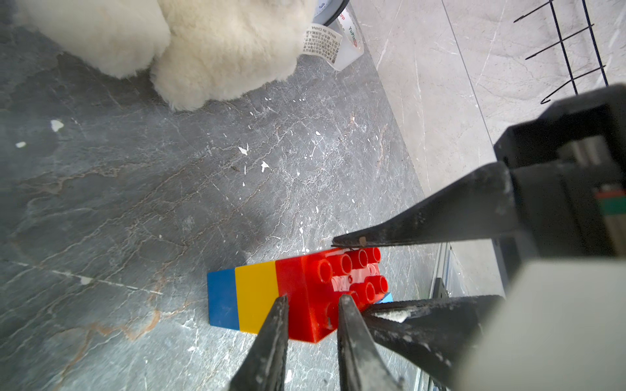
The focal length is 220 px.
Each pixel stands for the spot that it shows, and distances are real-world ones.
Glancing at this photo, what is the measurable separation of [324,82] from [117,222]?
0.312 meters

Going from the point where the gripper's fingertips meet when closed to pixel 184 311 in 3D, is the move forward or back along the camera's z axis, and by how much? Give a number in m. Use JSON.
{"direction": "forward", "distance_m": 0.042}

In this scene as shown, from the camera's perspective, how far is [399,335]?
8.5cm

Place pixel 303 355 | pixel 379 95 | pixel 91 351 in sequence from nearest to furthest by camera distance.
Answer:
pixel 91 351 → pixel 303 355 → pixel 379 95

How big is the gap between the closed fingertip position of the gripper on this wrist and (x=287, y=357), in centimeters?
12.0

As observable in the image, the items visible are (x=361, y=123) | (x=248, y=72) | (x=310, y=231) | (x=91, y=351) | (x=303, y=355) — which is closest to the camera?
(x=91, y=351)

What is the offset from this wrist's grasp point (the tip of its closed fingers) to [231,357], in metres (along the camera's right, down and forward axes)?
(-0.056, 0.059, 0.055)

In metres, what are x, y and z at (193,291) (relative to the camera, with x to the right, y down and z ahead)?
(-0.078, 0.064, 0.143)

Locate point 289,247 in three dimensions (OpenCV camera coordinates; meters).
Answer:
(-0.022, 0.055, 0.212)

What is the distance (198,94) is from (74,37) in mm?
64

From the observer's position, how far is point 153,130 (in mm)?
150

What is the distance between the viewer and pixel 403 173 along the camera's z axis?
528 millimetres

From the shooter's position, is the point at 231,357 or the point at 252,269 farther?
the point at 231,357

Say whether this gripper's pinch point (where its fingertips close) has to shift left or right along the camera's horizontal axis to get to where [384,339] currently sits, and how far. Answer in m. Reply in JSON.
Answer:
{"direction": "right", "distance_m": 0.029}

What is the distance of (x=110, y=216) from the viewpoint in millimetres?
123

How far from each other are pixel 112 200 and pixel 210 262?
0.068m

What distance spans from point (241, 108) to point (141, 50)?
0.318ft

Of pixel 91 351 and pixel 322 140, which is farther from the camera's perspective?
pixel 322 140

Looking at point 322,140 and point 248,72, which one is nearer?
point 248,72

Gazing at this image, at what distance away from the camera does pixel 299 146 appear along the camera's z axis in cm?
26.1

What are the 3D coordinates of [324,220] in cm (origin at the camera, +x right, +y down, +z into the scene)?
(1.4, 3.8, 26.1)

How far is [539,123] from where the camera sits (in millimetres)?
76

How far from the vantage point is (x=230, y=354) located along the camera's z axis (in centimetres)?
15.0

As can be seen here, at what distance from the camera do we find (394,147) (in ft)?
1.726

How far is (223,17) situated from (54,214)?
0.139 meters

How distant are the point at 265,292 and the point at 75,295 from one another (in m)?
0.091

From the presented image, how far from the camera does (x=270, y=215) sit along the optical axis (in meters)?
0.204
